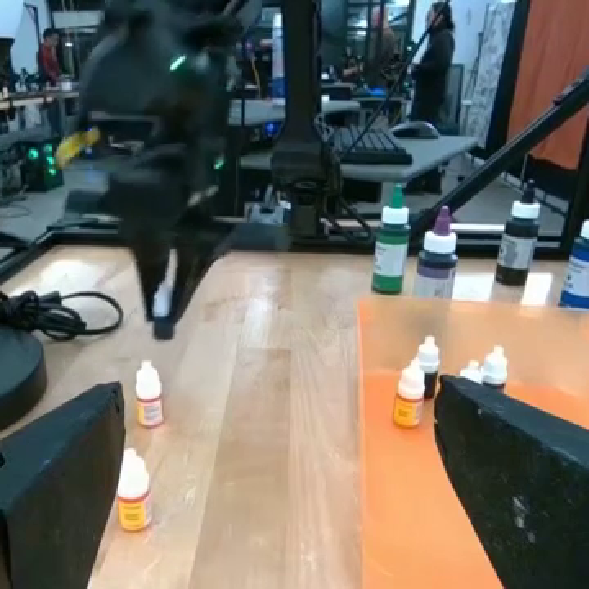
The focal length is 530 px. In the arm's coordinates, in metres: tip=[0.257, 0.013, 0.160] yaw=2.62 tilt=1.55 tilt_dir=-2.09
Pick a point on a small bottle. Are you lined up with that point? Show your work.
Small bottle: at (436, 272)
Going straight down, the gripper lands: below the picture
Error right in the picture ≈ 0.184 m
Error up in the picture ≈ 0.378 m
Picture right, in the arm's axes = (cos(yaw), sin(yaw)) = (cos(2.62), sin(2.62)) = (-0.867, 0.498)
Picture up, in the arm's axes = (-sin(yaw), cos(yaw)) = (-0.498, -0.867)
Move = error right * picture right + error up * picture up = 0.184 * (-0.867, 0.498) + 0.378 * (-0.498, -0.867) = (-0.348, -0.236) m
New position = tip + move = (0.257, 0.013) + (-0.348, -0.236) = (-0.091, -0.223) m
Distance to move = sqrt((-0.348)^2 + (-0.236)^2) = 0.420 m
Lined up (within 0.02 m)? 0.420 >= 0.02, so no
